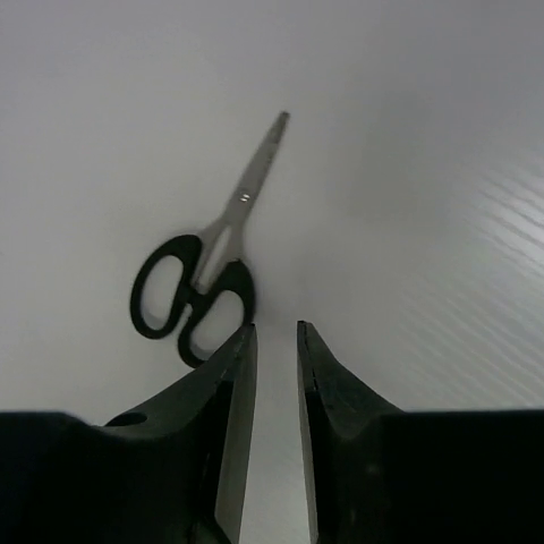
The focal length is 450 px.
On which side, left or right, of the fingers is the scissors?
left

